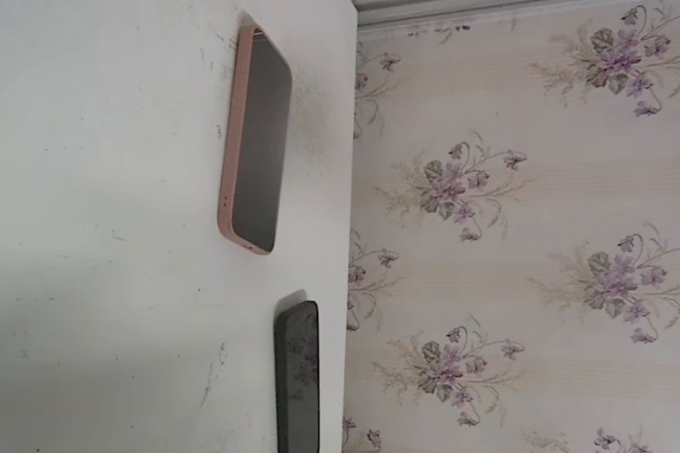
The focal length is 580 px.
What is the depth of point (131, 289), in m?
0.321
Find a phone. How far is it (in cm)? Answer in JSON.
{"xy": [260, 96], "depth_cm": 43.3}
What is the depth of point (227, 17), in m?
0.409
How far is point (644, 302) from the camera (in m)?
0.651
